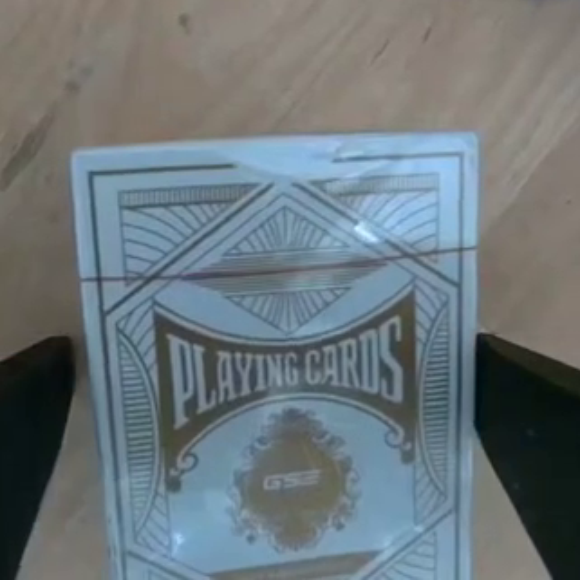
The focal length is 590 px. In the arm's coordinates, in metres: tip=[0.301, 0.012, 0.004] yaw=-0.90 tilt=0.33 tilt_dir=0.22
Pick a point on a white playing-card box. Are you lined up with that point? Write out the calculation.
White playing-card box: pixel (275, 364)
Going straight down, the gripper lands at: (265, 357)
Offset right in the image ≈ -0.002 m
Offset up in the image ≈ 0.003 m
Image right, in the arm's axes = (cos(yaw), sin(yaw)) = (cos(-0.90), sin(-0.90)) = (0.622, -0.783)
Image up, in the arm's axes = (-sin(yaw), cos(yaw)) = (0.783, 0.622)
Move = offset right × image right + offset up × image up = -0.002 × (0.622, -0.783) + 0.003 × (0.783, 0.622) = (0.001, 0.003) m
New position = tip + move = (0.301, 0.012) + (0.001, 0.003) = (0.302, 0.015) m
Distance to move = √(0.001² + 0.003²) = 0.003 m
Lined up (within 0.02 m)? 0.003 < 0.02, so yes
